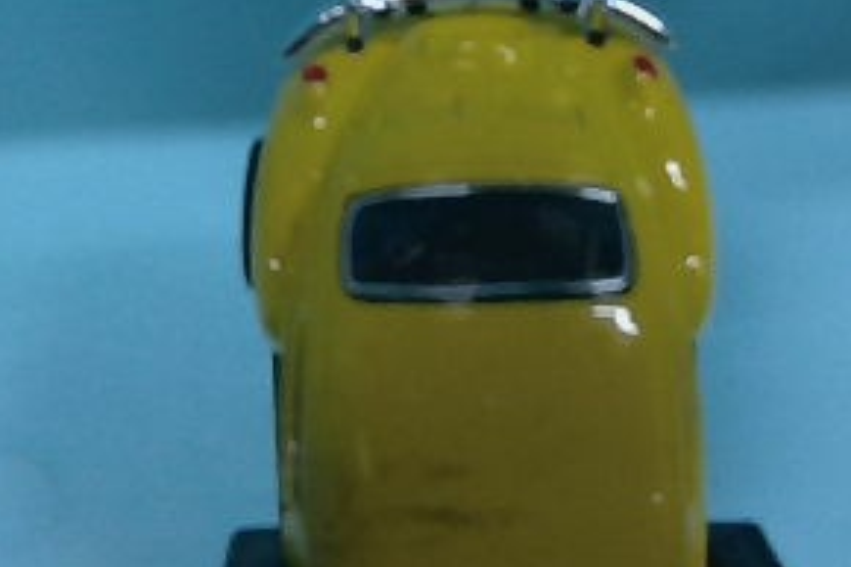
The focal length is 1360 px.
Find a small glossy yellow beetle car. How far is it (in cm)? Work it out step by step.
Position in the image: (482, 221)
Edge pixels: (281, 402), (698, 398)
Size in the image = √((698 - 281)² + (402 - 398)²) = 417 px
True size ≈ 4.1 cm
Depth = focal length × true size / size in the image = 1360 × 4.1 / 417 = 13.4 cm
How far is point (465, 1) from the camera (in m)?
0.144
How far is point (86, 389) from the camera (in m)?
0.194
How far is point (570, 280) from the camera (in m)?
0.132
